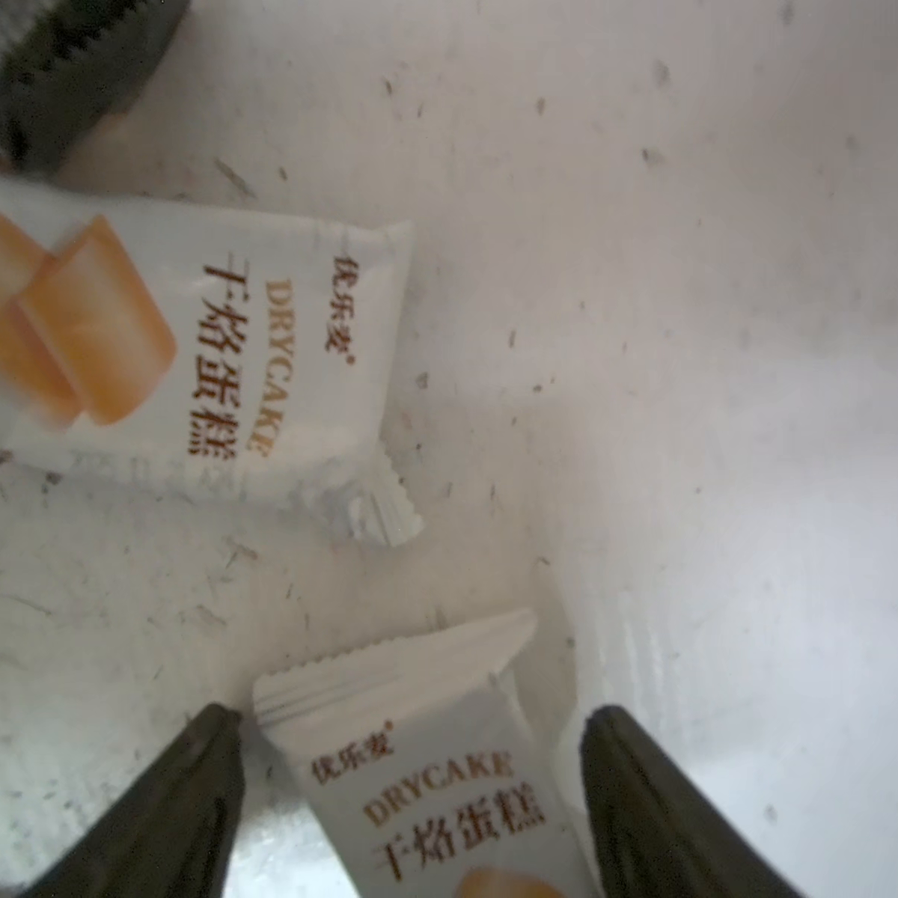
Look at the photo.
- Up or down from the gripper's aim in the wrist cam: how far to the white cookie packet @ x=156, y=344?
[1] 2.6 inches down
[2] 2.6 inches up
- 2
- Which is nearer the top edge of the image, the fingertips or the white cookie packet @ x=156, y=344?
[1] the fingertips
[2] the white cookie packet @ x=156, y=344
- 2
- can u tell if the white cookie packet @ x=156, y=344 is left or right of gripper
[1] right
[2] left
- 2
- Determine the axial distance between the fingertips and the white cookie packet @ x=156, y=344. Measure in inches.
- 0.6 inches.
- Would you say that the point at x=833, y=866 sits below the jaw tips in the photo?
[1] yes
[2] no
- 1
